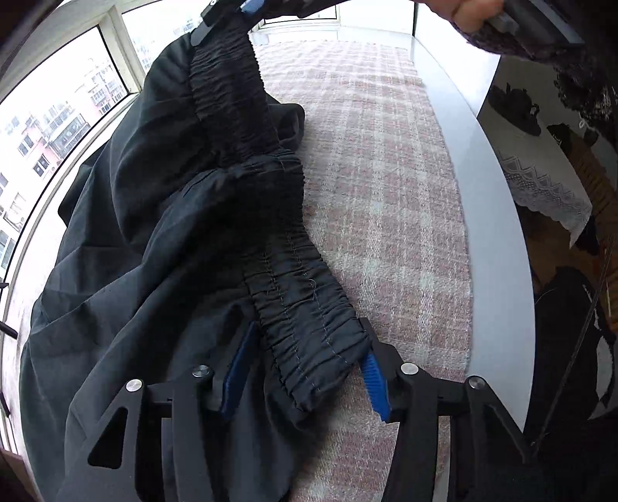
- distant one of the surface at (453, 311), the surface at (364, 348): the surface at (453, 311)
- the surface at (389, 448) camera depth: 9 cm
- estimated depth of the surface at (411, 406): 5 cm
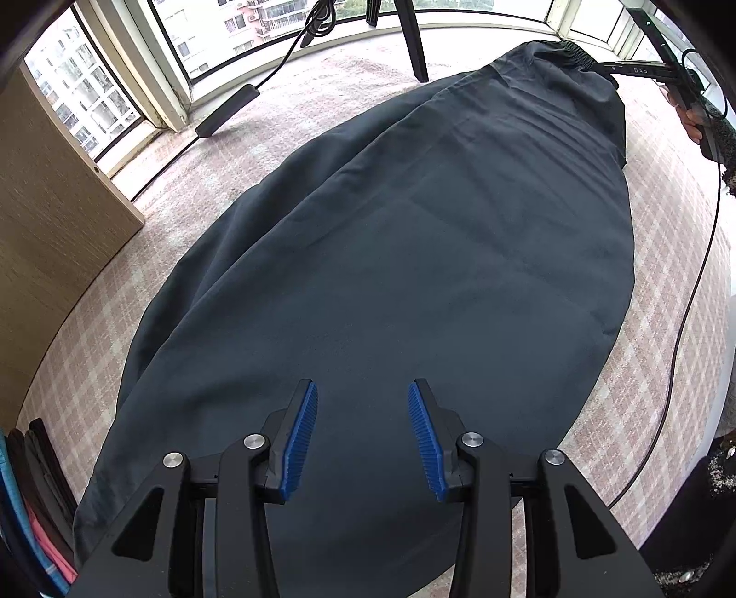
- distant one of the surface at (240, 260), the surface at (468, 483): the surface at (240, 260)
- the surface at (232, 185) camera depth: 19 cm
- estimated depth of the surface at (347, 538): 13 cm
